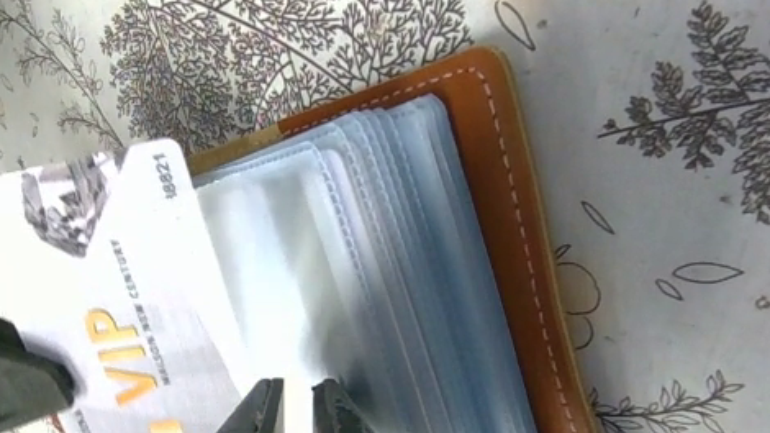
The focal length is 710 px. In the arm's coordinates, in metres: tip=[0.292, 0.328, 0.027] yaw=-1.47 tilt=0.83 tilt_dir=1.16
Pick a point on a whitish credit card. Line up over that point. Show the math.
Whitish credit card: at (108, 312)
Going straight down, the gripper lands at: (315, 379)
Error right in the picture ~ -0.045 m
Error up in the picture ~ 0.008 m
Picture right, in the arm's axes = (cos(yaw), sin(yaw)) = (cos(-1.47), sin(-1.47)) = (0.101, -0.995)
Picture up, in the arm's axes = (-sin(yaw), cos(yaw)) = (0.995, 0.101)
Move = error right * picture right + error up * picture up = -0.045 * (0.101, -0.995) + 0.008 * (0.995, 0.101) = (0.003, 0.046) m
Target = tip + move = (0.292, 0.328) + (0.003, 0.046) = (0.295, 0.374) m
Distance to move = sqrt(0.003**2 + 0.046**2) = 0.046 m
Lined up before the move (within 0.02 m)? 0.046 >= 0.02, so no
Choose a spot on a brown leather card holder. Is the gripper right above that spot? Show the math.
Brown leather card holder: at (526, 230)
Going straight down, the gripper lands at: (315, 379)
Error right in the picture ~ 0.037 m
Error up in the picture ~ 0.042 m
Picture right, in the arm's axes = (cos(yaw), sin(yaw)) = (cos(-1.47), sin(-1.47)) = (0.101, -0.995)
Picture up, in the arm's axes = (-sin(yaw), cos(yaw)) = (0.995, 0.101)
Move = error right * picture right + error up * picture up = 0.037 * (0.101, -0.995) + 0.042 * (0.995, 0.101) = (0.046, -0.033) m
Target = tip + move = (0.292, 0.328) + (0.046, -0.033) = (0.338, 0.295) m
Distance to move = sqrt(0.046**2 + (-0.033)**2) = 0.057 m
Lined up (within 0.02 m)? 0.057 >= 0.02, so no
